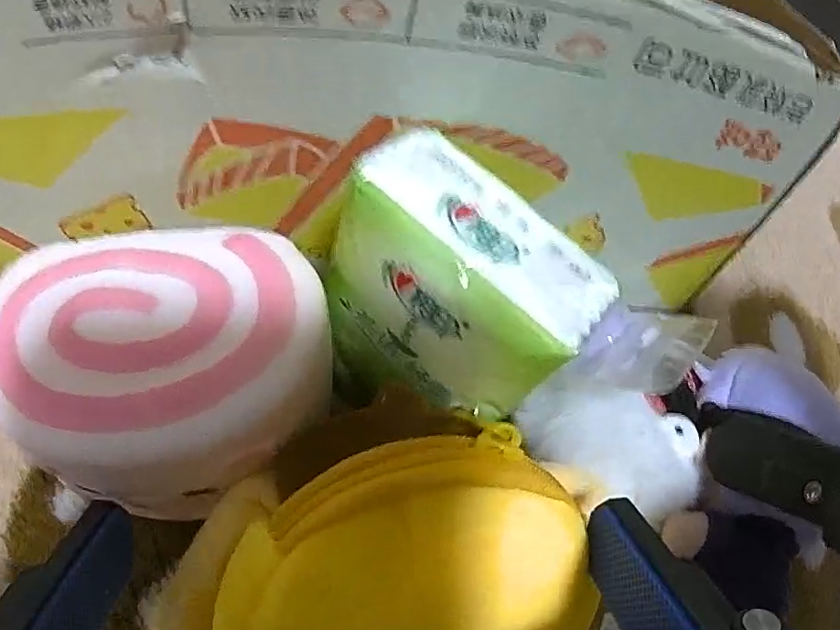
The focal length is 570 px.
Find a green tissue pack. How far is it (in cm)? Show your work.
Location: (452, 288)
Edge pixels: (343, 208), (551, 374)
Apparent size = √((551 - 343)² + (374 - 208)²) = 266 px
Physical size ≈ 5.0 cm
Distance = focal length · physical size / apparent size = 570 · 5.0 / 266 = 10.7 cm
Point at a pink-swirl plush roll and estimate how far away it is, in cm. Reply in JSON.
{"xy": [150, 353], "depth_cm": 10.1}
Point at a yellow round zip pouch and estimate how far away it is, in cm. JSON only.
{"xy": [406, 619], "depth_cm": 9.1}
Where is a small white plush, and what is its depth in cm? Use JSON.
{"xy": [608, 435], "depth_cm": 12.8}
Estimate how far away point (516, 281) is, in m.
0.096
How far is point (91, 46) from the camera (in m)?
0.089
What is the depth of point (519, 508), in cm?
9.5
